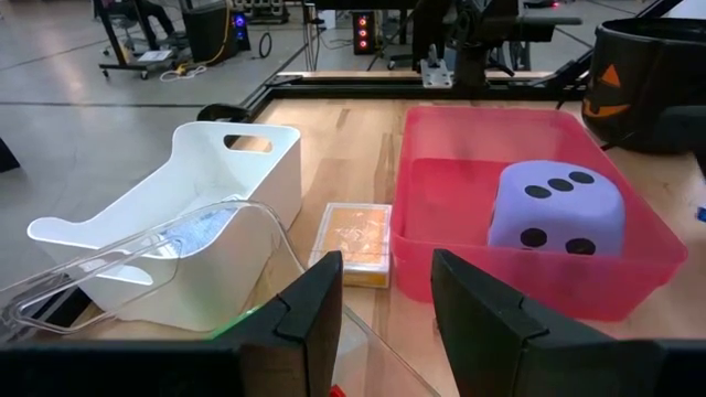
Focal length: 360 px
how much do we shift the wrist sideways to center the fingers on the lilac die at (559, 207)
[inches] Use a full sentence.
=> The arm's lateral step to align the jaws with the lilac die at (559, 207) is 4.9 inches to the right.
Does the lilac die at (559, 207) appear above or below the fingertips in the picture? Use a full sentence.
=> The lilac die at (559, 207) appears above the fingertips in the picture.
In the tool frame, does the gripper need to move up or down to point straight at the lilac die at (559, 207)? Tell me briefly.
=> It's down in the gripper's frame.
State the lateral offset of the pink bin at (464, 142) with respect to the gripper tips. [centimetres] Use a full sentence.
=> The sideways correction needed to align the end effector with the pink bin at (464, 142) is 12.5 centimetres to the right.
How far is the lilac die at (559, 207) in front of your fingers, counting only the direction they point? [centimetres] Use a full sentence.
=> In the pointing direction, the distance still to close between the jaws and the lilac die at (559, 207) is 12.3 centimetres.
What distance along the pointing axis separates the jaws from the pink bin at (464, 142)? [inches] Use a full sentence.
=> Depth-wise, along the approach, the pink bin at (464, 142) lies in front of the fingers by 13.8 inches.
